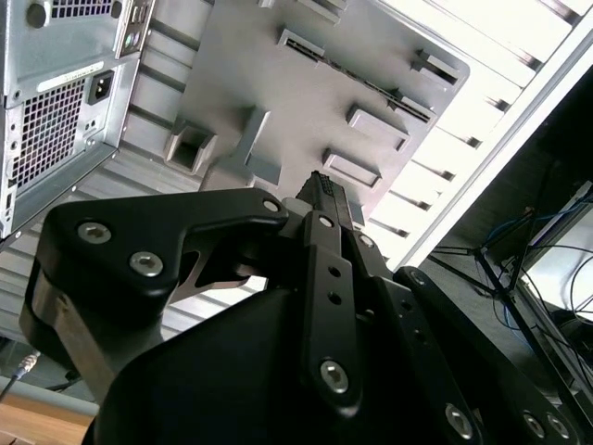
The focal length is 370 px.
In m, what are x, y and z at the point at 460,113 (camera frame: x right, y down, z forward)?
(0.153, -0.098, 0.338)

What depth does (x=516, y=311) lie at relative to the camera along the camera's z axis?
40.64 inches

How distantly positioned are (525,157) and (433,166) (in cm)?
103.9

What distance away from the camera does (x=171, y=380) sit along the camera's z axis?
59 mm

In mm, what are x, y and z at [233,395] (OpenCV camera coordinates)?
(-10, 30, 62)

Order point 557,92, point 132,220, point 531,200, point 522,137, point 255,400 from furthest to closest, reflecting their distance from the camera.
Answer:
point 531,200 > point 522,137 > point 557,92 > point 132,220 > point 255,400

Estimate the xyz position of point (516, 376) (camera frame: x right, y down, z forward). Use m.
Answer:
(0.056, 0.040, 0.092)

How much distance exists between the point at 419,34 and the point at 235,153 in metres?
0.187

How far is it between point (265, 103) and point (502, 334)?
1.705m

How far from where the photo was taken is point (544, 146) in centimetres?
116.7

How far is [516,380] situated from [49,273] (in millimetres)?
111

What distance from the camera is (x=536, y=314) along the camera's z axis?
1.131 metres

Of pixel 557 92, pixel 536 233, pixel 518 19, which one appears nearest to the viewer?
pixel 518 19

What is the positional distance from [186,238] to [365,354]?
0.051 m

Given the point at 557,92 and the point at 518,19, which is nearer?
the point at 518,19

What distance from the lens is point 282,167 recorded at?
1.196 feet

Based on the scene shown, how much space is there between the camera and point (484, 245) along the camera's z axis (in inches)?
52.09

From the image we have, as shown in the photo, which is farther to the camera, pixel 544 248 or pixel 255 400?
pixel 544 248

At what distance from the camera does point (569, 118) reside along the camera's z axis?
1.115m

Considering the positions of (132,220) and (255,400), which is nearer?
(255,400)

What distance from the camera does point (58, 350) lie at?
8.6cm

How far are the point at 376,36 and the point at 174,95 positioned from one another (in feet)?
0.613

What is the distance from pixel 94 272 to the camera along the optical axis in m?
0.070
